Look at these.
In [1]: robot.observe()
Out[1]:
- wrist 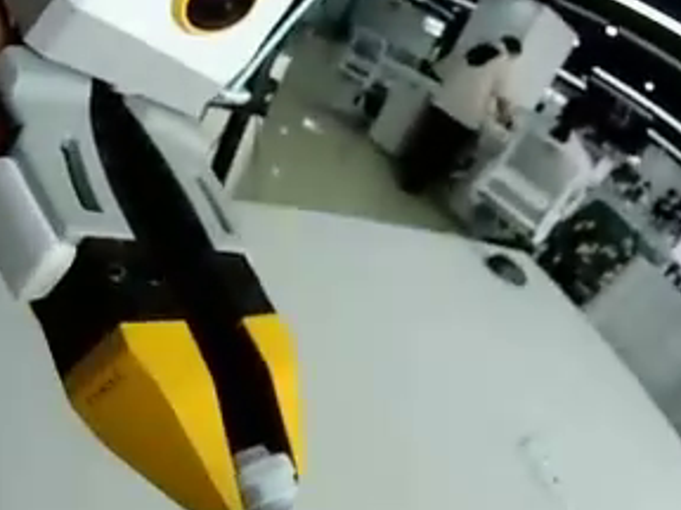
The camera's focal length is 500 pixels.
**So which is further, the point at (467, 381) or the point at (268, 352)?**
The point at (467, 381)

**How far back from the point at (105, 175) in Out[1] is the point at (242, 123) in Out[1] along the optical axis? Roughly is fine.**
65 centimetres

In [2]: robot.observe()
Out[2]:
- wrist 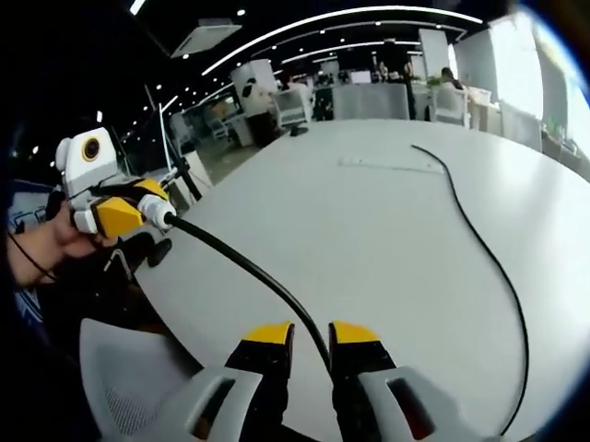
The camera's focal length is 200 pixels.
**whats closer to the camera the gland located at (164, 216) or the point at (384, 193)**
The gland located at (164, 216)

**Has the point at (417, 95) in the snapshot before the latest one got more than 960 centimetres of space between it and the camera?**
No

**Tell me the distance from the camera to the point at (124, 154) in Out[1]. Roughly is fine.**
14 centimetres

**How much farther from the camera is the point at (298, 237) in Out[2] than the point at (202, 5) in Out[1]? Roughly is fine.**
24 centimetres

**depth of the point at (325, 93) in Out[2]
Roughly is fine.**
223 centimetres

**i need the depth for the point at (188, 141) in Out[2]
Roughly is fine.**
392 centimetres

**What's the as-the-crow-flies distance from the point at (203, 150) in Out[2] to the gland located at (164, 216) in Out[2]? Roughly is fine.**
509 centimetres

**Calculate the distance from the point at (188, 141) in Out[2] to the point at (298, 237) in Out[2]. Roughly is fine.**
509 centimetres

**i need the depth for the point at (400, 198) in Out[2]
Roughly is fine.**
37 centimetres

